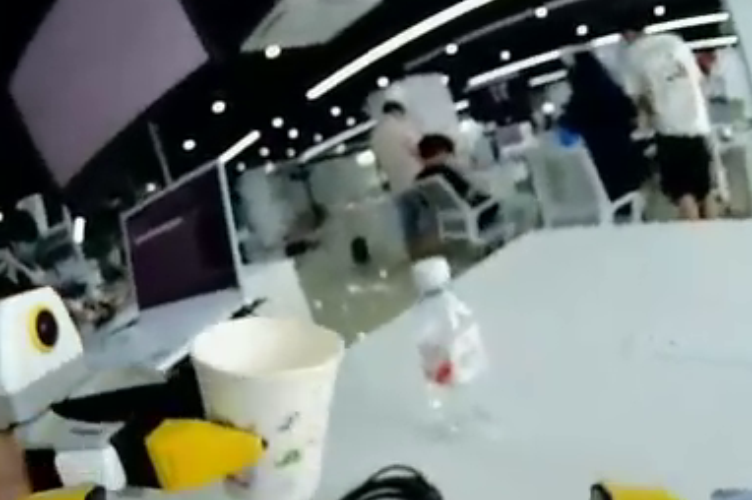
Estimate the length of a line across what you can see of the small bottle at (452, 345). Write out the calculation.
Real size ~ 5.9 cm
Edges: (418, 349), (480, 342)
Size in pixels = sqrt((480 - 418)**2 + (349 - 342)**2) = 62 px
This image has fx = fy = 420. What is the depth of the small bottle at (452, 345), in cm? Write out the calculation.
Distance from the camera = focal length * real size / size in pixels = 420 * 5.9 / 62 = 40.0 cm
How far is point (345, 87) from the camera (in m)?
4.423
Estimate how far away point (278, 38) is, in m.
2.895
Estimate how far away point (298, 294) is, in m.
2.129
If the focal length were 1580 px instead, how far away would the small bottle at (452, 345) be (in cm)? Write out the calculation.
Distance from the camera = focal length * real size / size in pixels = 1580 * 5.9 / 62 = 150.4 cm
